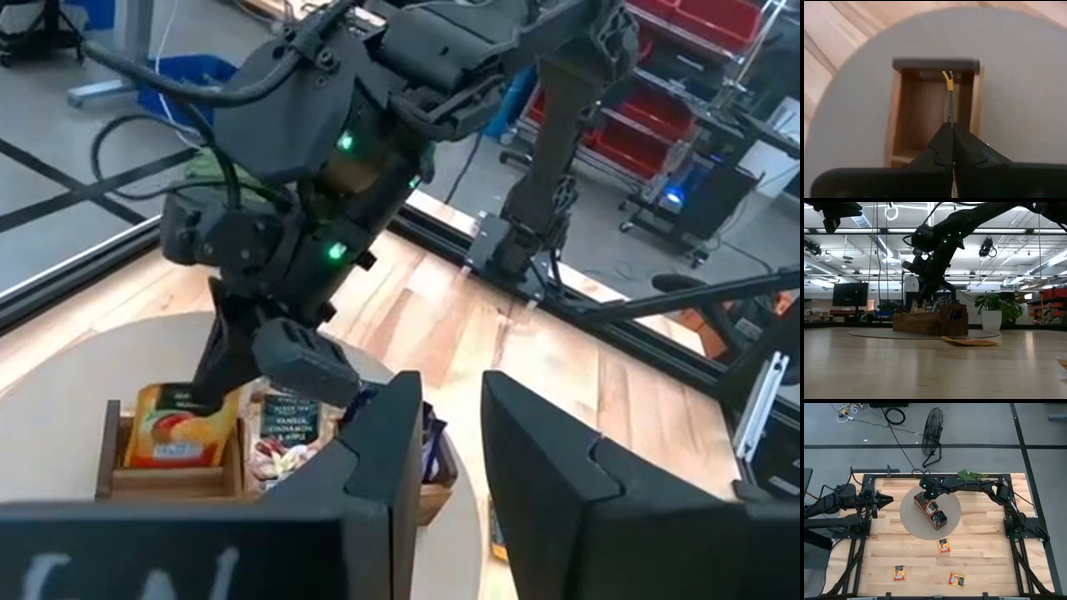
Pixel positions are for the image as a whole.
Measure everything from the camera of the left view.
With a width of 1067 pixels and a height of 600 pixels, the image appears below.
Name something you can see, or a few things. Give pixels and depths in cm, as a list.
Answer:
- orange-yellow tea sachet [176, 429]: 36.3 cm

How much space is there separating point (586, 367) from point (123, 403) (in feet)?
1.783

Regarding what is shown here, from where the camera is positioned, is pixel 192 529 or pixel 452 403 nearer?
pixel 192 529

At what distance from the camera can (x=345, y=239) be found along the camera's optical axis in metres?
0.307

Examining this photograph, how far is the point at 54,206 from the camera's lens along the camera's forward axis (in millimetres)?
1880

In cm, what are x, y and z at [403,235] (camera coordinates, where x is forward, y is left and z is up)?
(80.4, -0.6, 9.5)

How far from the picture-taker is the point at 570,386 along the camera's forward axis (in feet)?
2.186

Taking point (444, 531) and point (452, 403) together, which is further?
point (452, 403)

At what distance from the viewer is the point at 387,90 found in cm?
27.0

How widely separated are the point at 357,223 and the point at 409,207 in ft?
1.826

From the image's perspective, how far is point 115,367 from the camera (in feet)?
1.459

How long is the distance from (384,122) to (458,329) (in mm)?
425

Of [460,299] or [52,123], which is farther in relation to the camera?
[52,123]

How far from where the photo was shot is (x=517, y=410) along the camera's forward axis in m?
0.085

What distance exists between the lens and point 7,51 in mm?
2457

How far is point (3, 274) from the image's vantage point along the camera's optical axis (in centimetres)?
157.4

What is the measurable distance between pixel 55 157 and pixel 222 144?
7.527 feet

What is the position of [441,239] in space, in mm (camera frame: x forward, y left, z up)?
(811, -61, 91)
